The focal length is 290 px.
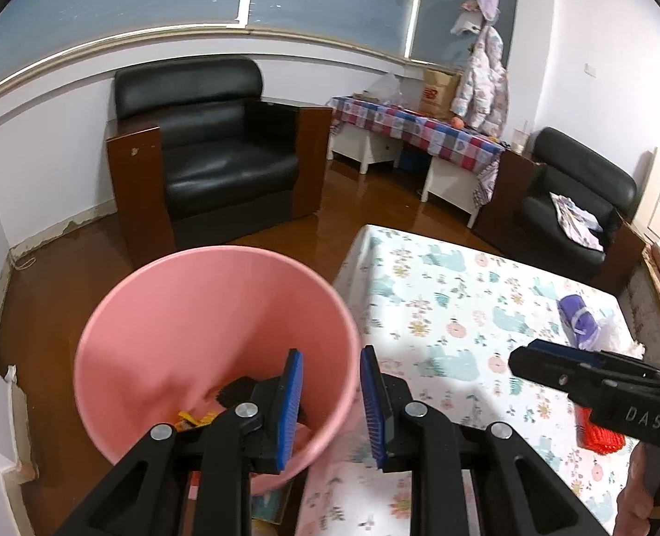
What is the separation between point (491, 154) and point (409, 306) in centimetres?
139.5

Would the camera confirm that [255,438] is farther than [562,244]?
No

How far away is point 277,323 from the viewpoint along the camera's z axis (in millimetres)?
293

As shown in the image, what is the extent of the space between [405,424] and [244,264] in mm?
227

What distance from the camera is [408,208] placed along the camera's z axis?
1.651 meters

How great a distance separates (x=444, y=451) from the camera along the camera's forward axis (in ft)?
0.189

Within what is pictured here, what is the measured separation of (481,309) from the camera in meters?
0.299

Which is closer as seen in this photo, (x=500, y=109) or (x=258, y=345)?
(x=258, y=345)

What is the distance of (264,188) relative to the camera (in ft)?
3.493

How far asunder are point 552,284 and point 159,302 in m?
0.528

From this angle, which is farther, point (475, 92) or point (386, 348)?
point (475, 92)

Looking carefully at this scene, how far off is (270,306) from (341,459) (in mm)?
167

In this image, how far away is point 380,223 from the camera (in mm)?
1453

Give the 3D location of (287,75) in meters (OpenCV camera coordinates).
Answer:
(-0.271, -1.244, 1.531)

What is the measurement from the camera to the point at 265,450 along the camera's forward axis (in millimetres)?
64

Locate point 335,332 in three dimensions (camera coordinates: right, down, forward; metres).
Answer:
(0.004, 0.050, 0.218)

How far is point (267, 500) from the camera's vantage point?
0.262m

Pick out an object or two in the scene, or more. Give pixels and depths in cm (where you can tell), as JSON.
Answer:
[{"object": "checked cloth", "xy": [423, 130], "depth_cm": 149.4}, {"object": "pink bin", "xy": [214, 339], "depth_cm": 30.7}, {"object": "purple packet", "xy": [578, 320]}, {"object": "black armchair", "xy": [218, 153], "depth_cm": 104.7}]
